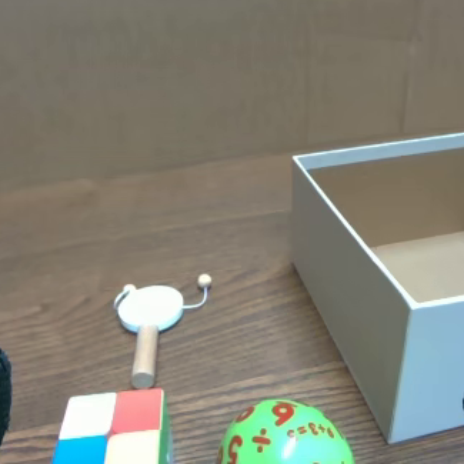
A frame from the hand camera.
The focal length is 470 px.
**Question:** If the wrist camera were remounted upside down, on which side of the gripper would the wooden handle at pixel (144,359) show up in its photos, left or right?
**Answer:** right

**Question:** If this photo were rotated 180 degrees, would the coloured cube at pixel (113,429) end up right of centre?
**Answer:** yes

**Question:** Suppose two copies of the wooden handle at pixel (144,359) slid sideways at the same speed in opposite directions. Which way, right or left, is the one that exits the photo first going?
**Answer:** left

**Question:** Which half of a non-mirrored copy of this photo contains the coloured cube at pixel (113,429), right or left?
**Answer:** left

